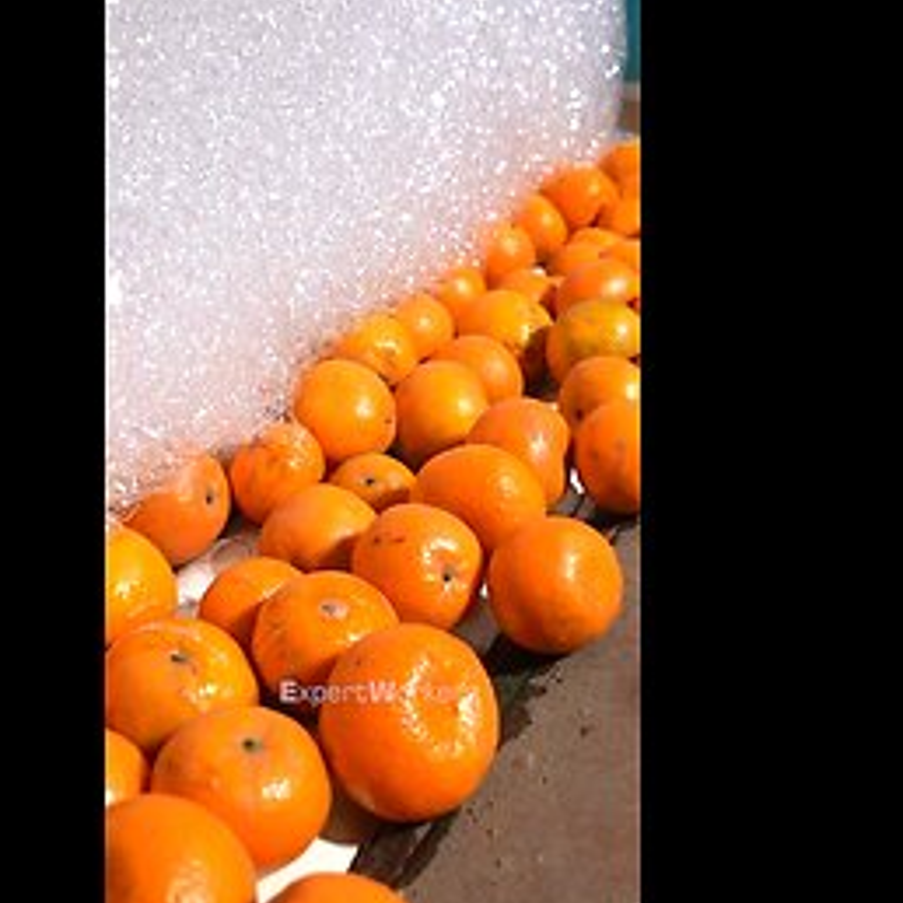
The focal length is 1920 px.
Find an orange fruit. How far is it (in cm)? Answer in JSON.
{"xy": [407, 722], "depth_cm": 72.2}
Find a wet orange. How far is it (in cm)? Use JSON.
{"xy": [421, 565], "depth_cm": 81.7}
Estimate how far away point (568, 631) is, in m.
0.822
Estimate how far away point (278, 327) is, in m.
0.961
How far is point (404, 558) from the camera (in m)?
0.817
